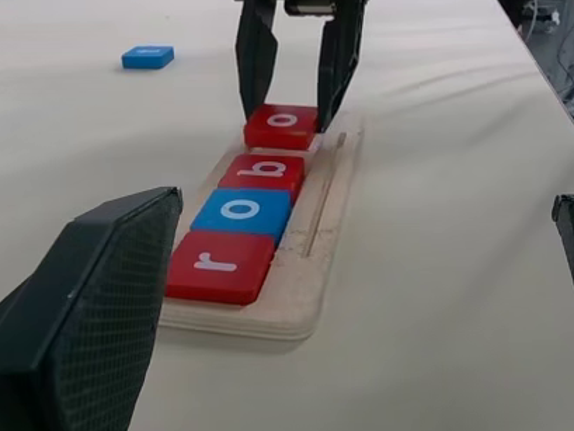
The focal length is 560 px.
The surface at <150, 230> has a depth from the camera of 9 centimeters.
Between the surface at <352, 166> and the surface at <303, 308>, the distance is 10 centimeters.
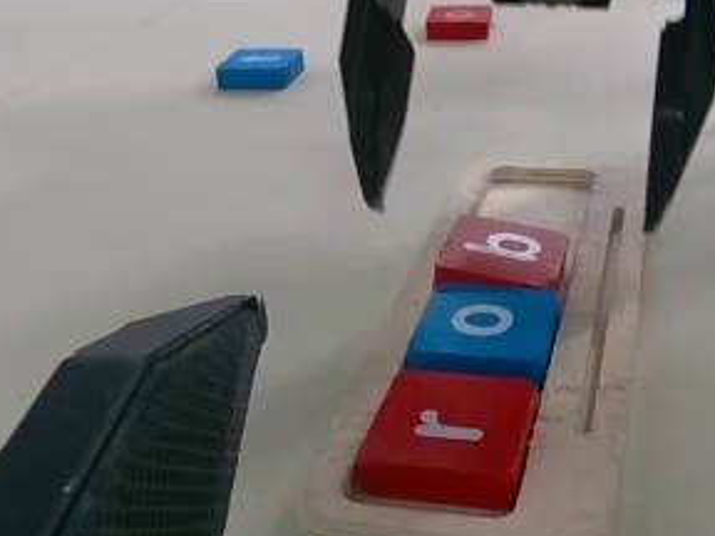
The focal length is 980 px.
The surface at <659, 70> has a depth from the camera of 24 centimeters.
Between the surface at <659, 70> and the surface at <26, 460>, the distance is 21 centimeters.
